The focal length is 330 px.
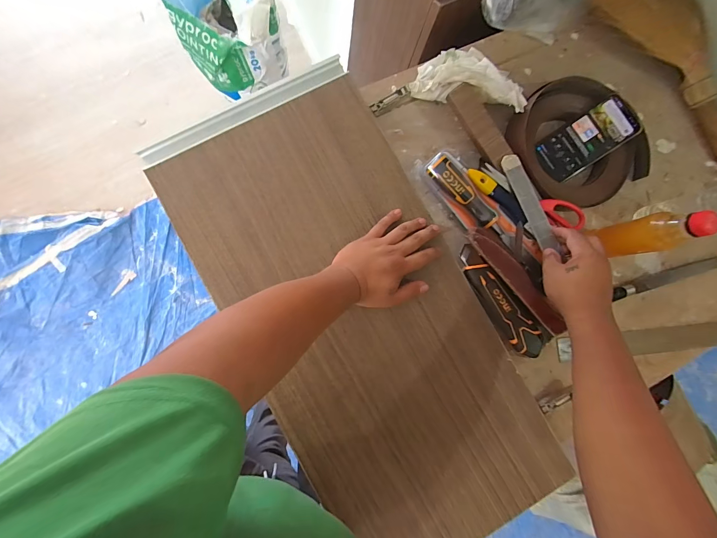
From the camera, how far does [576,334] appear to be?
390 mm

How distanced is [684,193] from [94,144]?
5.600 feet

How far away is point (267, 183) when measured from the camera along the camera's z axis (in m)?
0.50

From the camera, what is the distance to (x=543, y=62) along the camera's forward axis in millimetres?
595

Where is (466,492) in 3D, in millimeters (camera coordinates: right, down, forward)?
(156, 322, 475)

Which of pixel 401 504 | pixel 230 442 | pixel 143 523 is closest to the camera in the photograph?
pixel 143 523

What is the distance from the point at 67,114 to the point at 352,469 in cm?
154.7

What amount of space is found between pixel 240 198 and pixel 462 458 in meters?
0.50

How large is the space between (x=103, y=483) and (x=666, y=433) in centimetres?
43.7

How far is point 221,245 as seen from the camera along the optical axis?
1.591 ft

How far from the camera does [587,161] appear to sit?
0.54 m

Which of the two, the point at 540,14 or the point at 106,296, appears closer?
the point at 540,14

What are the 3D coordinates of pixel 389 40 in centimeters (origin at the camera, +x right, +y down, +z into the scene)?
(7.2, -53.2, 76.9)

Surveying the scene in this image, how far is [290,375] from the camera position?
1.558 feet

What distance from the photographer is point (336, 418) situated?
474mm

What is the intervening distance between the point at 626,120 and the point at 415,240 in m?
0.41

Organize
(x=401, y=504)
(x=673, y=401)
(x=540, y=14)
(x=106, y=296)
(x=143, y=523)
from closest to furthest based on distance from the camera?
(x=143, y=523)
(x=401, y=504)
(x=540, y=14)
(x=673, y=401)
(x=106, y=296)

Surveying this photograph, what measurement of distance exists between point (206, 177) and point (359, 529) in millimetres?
550

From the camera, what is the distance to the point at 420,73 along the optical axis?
1.813 feet

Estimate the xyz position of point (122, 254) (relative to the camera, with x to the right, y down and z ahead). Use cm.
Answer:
(-84.6, -5.1, 118.1)

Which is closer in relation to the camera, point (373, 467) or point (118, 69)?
point (373, 467)

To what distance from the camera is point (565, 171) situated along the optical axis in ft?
1.81

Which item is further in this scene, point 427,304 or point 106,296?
point 106,296
